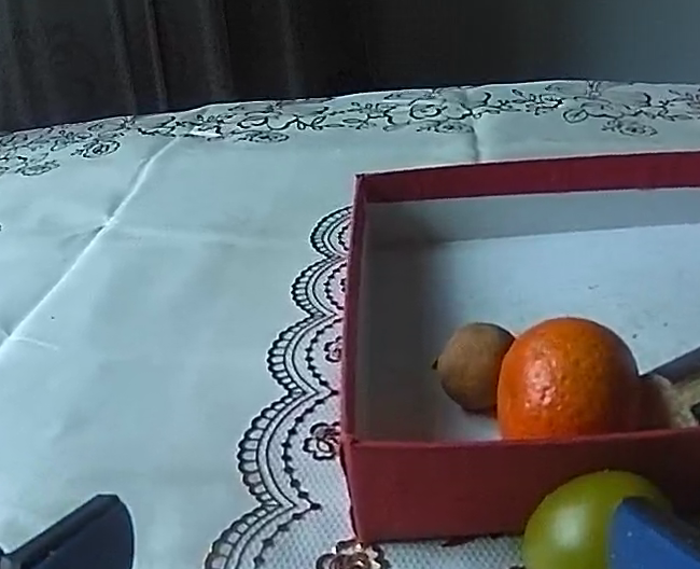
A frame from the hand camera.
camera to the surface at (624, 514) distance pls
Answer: Roughly 13.3 centimeters
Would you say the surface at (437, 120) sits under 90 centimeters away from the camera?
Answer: Yep
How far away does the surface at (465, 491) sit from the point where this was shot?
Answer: Roughly 18.9 centimeters
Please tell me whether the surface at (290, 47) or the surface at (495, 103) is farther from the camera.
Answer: The surface at (290, 47)
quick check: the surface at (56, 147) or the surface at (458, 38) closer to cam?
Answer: The surface at (56, 147)
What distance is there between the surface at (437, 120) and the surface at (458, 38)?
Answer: Roughly 77.3 centimeters
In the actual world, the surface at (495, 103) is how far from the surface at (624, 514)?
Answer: Roughly 45.9 centimeters
